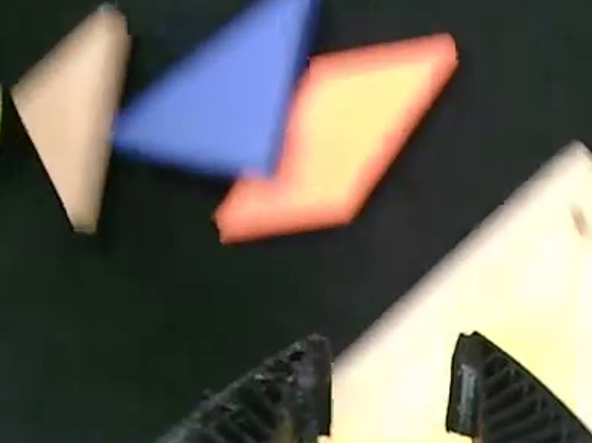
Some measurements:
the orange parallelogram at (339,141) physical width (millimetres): 30
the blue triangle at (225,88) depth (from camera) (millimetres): 176
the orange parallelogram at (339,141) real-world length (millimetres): 64
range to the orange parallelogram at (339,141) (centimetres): 18
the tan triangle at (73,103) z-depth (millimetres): 182
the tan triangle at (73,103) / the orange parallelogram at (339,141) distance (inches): 3
